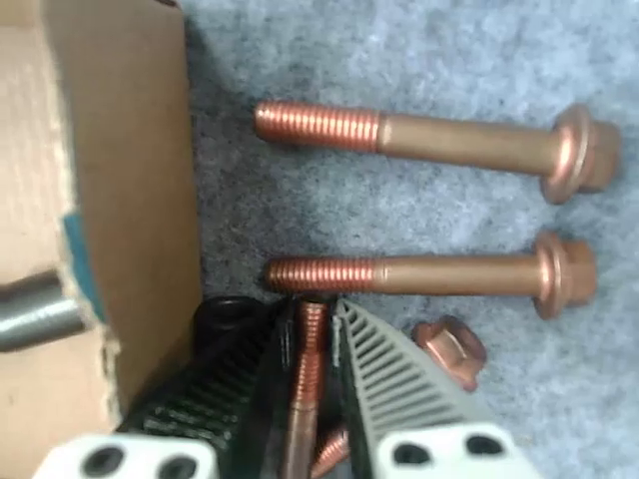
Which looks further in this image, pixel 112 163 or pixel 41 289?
pixel 41 289

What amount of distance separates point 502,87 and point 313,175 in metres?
0.048

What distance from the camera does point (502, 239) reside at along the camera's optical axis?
114 mm

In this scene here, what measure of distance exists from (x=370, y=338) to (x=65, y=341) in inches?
3.48

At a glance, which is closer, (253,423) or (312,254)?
(253,423)

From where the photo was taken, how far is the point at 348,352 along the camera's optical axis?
10.4 centimetres

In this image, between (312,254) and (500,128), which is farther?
(312,254)

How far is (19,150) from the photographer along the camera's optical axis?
4.45 inches

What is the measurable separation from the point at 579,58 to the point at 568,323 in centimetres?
6.6

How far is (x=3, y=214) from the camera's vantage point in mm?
119

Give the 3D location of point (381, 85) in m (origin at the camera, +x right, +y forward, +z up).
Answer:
(0.015, 0.104, 0.036)

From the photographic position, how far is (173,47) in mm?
98

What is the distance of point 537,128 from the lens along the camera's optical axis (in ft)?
0.340

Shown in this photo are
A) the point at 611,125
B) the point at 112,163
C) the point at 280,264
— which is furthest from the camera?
the point at 280,264

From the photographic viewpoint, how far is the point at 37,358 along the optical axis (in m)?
0.134

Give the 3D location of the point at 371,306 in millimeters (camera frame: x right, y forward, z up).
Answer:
(15, 124, -19)

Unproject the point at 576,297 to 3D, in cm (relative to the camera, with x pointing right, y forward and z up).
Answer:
(6.3, 11.0, -1.4)

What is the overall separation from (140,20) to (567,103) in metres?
0.091

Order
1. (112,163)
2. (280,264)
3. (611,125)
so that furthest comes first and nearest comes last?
(280,264)
(611,125)
(112,163)

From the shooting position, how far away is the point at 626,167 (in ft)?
0.342

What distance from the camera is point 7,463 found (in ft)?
0.490

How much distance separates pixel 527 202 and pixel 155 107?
3.45 inches

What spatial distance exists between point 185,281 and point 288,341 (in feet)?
0.102
